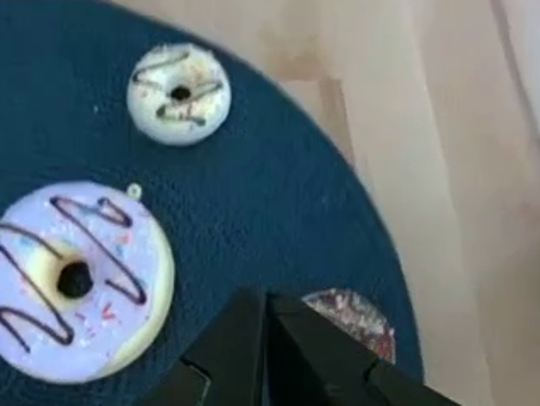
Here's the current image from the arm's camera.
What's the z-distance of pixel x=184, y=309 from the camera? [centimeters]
24.0
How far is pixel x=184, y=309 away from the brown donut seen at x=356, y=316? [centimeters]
7.4
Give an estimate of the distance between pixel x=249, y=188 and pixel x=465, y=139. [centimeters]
11.2
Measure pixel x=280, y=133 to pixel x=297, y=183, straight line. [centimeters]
2.7
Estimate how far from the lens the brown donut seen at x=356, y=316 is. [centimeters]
22.9
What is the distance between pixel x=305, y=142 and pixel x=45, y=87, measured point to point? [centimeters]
13.4
